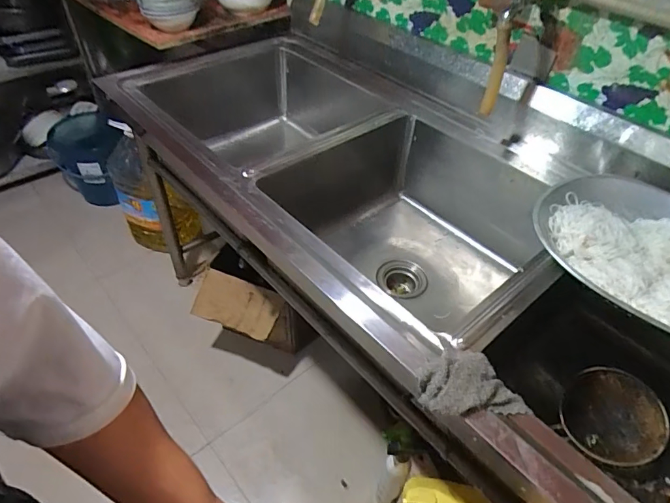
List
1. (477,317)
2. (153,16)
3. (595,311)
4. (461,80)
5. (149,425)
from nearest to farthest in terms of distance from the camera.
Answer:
(149,425) < (477,317) < (595,311) < (461,80) < (153,16)

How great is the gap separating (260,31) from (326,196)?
2.193 ft

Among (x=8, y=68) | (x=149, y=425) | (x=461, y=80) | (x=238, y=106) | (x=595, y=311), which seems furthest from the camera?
(x=8, y=68)

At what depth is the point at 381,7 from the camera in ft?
3.635

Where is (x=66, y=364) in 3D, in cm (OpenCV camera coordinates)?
(-19.4, 8.1, 32.4)

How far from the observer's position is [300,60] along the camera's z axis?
135.0cm

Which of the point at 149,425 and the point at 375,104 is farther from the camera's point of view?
the point at 375,104

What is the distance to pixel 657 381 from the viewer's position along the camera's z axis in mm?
836

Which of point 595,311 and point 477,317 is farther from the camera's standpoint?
point 595,311

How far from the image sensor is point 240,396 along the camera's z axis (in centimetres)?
139.1

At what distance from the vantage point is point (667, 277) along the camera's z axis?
0.639 m

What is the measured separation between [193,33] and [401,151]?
655 millimetres

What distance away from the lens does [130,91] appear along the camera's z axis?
42.36 inches

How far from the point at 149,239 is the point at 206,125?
24.82 inches

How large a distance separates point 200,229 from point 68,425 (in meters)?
1.539

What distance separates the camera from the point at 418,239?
110.7cm

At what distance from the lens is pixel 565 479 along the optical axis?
48.2 cm

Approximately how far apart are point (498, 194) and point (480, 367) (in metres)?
0.561

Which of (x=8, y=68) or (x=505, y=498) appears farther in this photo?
(x=8, y=68)

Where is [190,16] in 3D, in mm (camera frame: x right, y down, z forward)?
(-375, -611, 1160)

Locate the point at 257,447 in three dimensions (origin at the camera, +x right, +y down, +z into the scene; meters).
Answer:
(-0.222, 0.564, 1.285)

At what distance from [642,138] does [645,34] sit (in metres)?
0.183

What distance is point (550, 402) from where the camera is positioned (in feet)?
2.955
